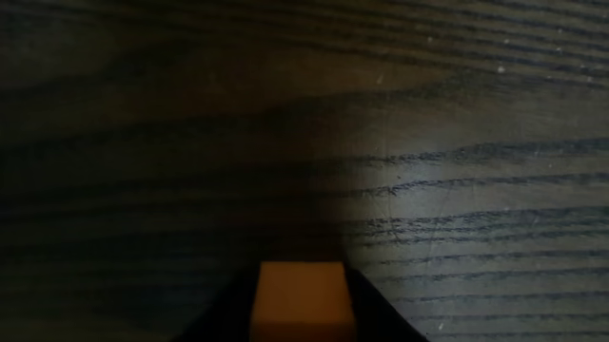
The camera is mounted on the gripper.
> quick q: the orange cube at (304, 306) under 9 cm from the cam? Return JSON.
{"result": true}
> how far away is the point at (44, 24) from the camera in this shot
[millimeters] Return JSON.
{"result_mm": 79}
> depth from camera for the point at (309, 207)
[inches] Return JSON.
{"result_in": 3.7}
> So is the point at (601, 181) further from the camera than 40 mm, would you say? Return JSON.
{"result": true}
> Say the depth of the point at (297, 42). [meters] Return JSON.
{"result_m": 0.081}
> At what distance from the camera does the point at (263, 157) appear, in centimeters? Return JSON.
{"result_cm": 8.9}
